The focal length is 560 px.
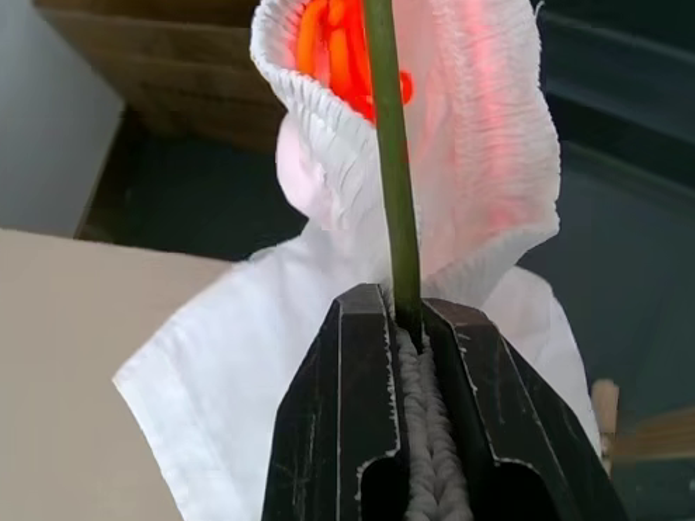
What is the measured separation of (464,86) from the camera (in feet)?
0.392

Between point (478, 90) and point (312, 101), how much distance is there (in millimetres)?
35

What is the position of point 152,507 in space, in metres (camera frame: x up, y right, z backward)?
(-0.135, -0.106, -0.301)

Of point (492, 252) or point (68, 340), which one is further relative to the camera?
point (68, 340)

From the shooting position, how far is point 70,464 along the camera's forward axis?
320 mm

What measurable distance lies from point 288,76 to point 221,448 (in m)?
0.239

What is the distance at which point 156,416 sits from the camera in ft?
1.022

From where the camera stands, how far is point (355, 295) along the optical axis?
3.37 inches

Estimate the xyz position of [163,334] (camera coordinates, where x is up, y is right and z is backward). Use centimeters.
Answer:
(-4.3, -10.7, -32.7)

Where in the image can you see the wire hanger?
(382, 122)

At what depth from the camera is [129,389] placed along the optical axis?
1.037 feet

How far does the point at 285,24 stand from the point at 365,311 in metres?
0.079

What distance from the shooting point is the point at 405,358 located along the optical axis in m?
0.077

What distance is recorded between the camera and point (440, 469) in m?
0.063

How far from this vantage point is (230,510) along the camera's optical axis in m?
0.288

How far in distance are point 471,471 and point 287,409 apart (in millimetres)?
22

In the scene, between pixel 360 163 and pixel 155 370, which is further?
pixel 155 370

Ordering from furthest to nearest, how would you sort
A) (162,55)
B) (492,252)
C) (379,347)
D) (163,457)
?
(162,55)
(163,457)
(492,252)
(379,347)
